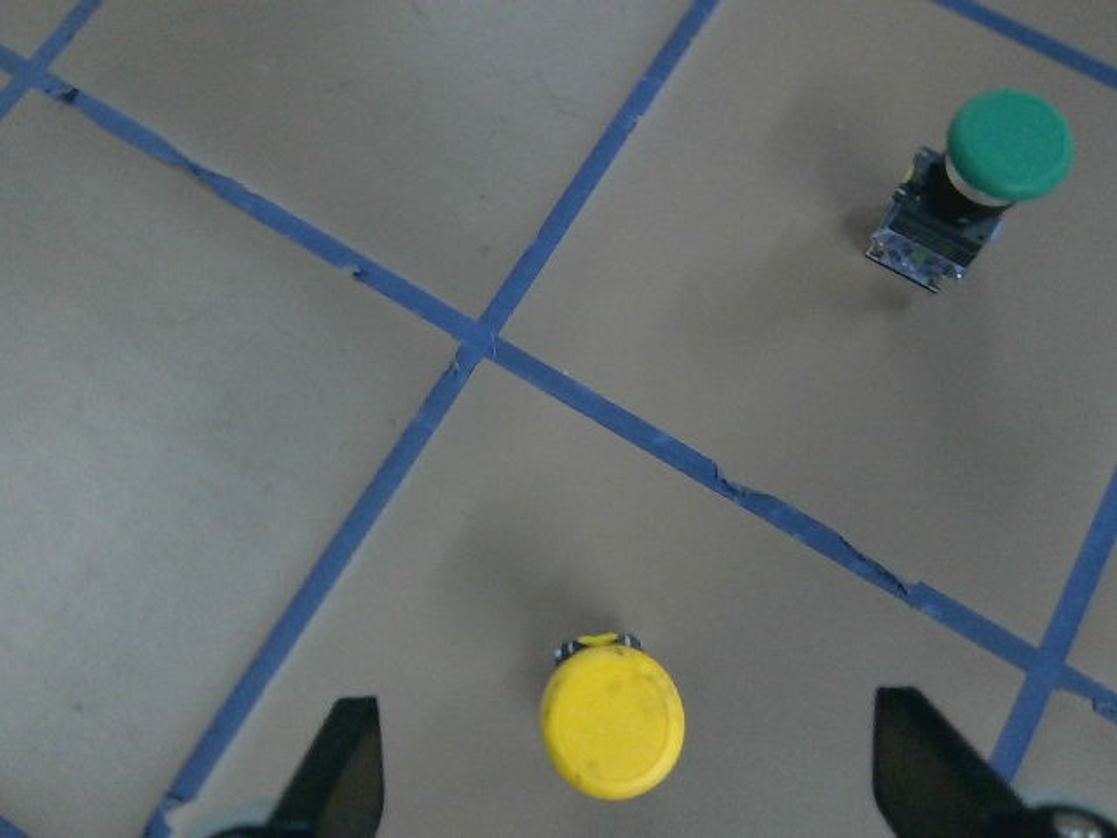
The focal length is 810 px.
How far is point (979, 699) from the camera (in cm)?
28.4
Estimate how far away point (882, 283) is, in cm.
32.1
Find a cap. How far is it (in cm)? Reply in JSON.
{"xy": [611, 714], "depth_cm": 21.4}
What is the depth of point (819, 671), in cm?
28.8
